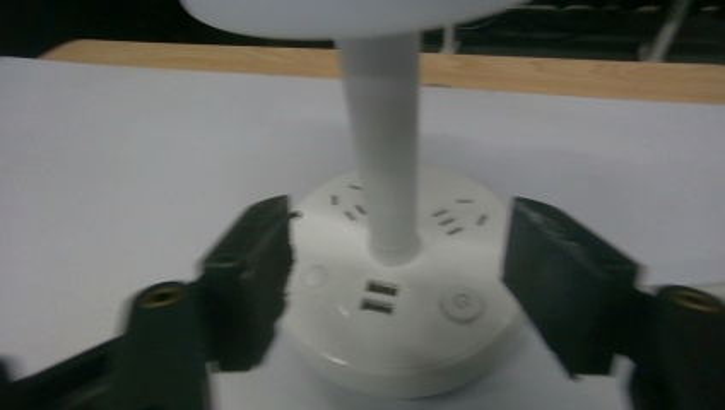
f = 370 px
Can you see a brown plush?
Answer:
No
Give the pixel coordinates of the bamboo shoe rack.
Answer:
I don't see the bamboo shoe rack anywhere in the frame.
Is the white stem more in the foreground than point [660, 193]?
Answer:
Yes
